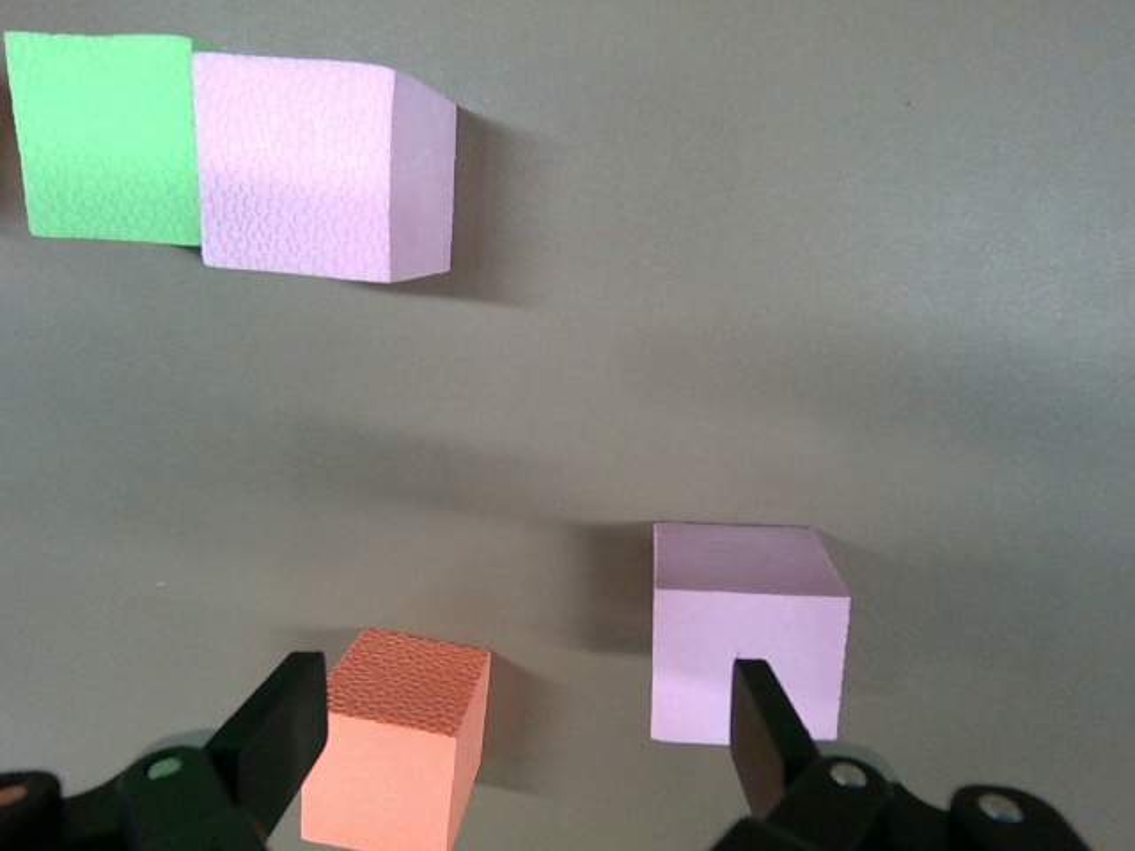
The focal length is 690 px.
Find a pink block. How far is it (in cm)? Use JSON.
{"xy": [742, 593], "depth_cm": 22.5}
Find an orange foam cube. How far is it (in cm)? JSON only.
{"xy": [392, 779], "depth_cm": 26.0}
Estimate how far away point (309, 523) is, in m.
0.301
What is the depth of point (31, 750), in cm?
35.2
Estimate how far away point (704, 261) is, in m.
0.255
